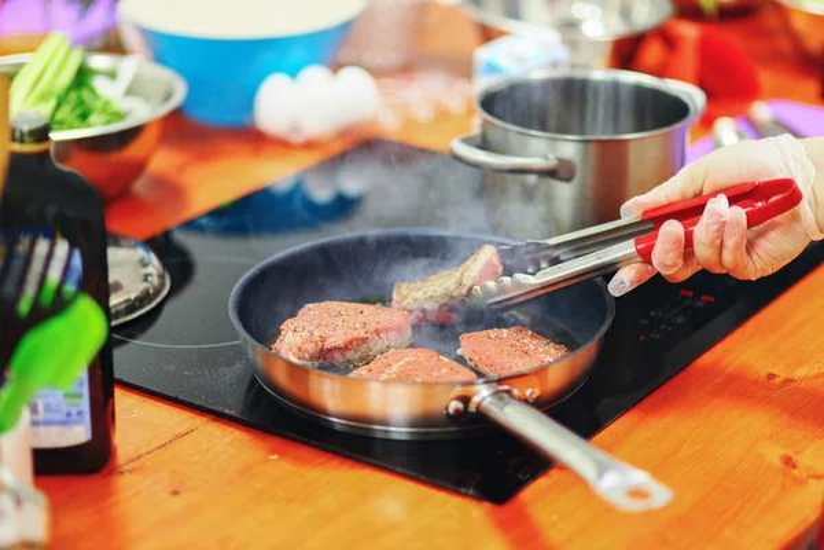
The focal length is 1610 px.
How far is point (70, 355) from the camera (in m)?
0.98
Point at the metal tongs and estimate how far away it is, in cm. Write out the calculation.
Pixel: (618, 244)
Endpoints: (470, 293), (797, 186)
Size in the image = sqrt((797 - 470)^2 + (293 - 186)^2) = 344 px
Real size: about 27.2 cm
Distance = focal length * real size / size in the image = 1610 * 27.2 / 344 = 127.3 cm
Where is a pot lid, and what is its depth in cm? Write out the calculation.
Pixel: (133, 279)
Endpoints: (129, 238), (138, 316)
Size in the image = sqrt((138 - 129)^2 + (316 - 238)^2) = 79 px
Real size: about 6.8 cm
Distance = focal length * real size / size in the image = 1610 * 6.8 / 79 = 138.6 cm
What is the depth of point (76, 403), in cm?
110.4
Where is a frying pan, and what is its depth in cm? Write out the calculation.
Pixel: (436, 402)
Endpoints: (238, 282), (670, 497)
Size in the image = sqrt((670 - 238)^2 + (497 - 282)^2) = 483 px
Real size: about 35.8 cm
Distance = focal length * real size / size in the image = 1610 * 35.8 / 483 = 119.3 cm
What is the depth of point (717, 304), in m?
1.39
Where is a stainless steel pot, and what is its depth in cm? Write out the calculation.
Pixel: (574, 147)
Endpoints: (484, 175), (703, 106)
Size in the image = sqrt((703 - 484)^2 + (175 - 106)^2) = 230 px
Real size: about 20.3 cm
Distance = focal length * real size / size in the image = 1610 * 20.3 / 230 = 142.1 cm
